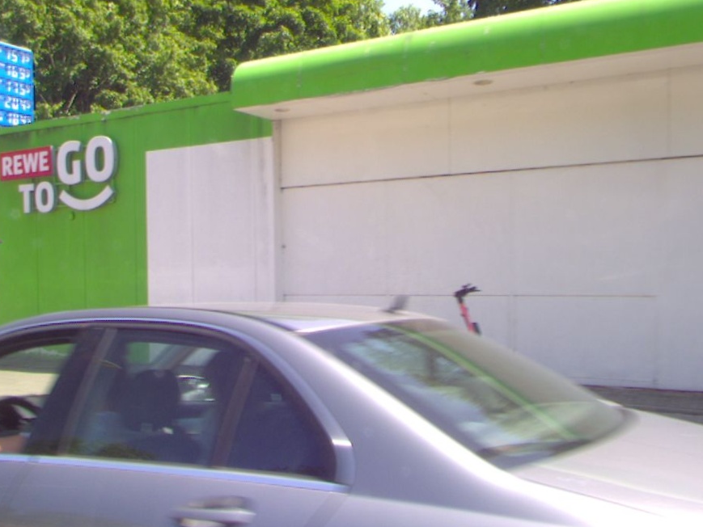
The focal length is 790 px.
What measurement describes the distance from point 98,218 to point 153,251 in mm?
1265

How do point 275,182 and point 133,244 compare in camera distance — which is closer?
point 275,182

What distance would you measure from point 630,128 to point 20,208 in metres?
9.65

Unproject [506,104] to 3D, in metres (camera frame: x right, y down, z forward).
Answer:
(1.79, -1.79, 9.49)

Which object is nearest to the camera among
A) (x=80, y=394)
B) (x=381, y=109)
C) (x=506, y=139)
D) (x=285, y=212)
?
(x=80, y=394)

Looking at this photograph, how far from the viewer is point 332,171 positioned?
10.5 meters

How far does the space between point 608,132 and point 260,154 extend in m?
4.52

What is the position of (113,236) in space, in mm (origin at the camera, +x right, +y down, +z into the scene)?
(-3719, -399, 12146)

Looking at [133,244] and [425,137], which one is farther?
[133,244]

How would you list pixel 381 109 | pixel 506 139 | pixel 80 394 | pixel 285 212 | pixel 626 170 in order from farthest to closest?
pixel 285 212
pixel 381 109
pixel 506 139
pixel 626 170
pixel 80 394

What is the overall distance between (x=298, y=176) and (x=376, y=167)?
1.17 metres

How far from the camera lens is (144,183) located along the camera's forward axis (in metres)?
11.8

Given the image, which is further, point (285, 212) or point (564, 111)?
point (285, 212)

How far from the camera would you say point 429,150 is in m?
9.95

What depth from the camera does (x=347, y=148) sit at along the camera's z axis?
10462 millimetres

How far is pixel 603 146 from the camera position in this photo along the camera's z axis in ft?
29.4

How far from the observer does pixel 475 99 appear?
9.67 meters

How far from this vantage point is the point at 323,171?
1059 centimetres

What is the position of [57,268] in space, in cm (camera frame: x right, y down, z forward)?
(-484, 8, 1274)

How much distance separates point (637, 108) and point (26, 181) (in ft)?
31.3

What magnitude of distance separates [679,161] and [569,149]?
44.4 inches

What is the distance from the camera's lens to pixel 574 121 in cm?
913

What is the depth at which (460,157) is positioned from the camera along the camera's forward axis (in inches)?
383
